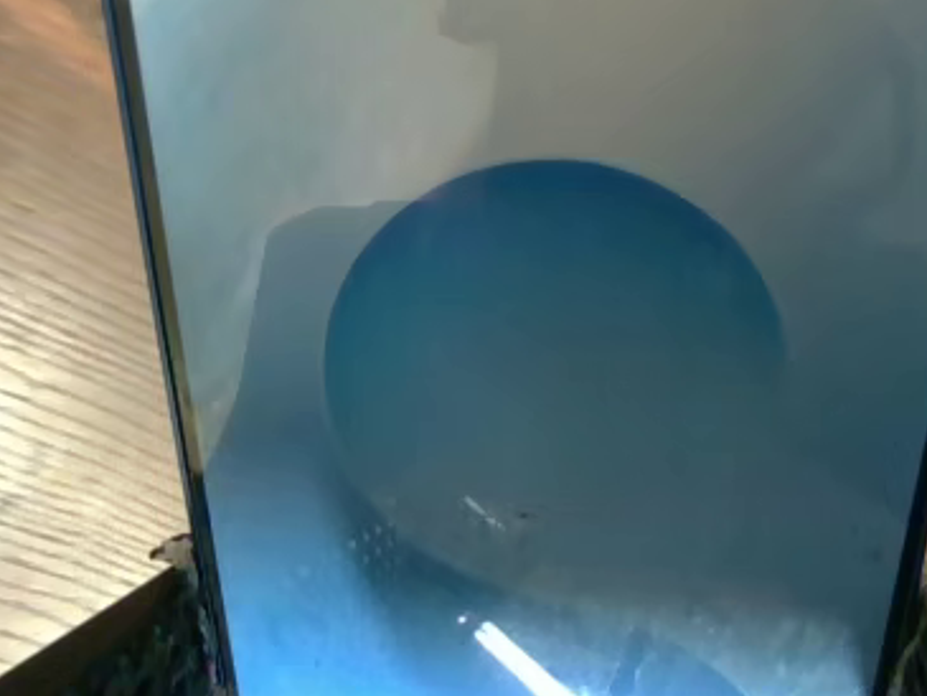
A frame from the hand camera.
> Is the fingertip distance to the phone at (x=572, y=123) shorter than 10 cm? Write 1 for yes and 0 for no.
1
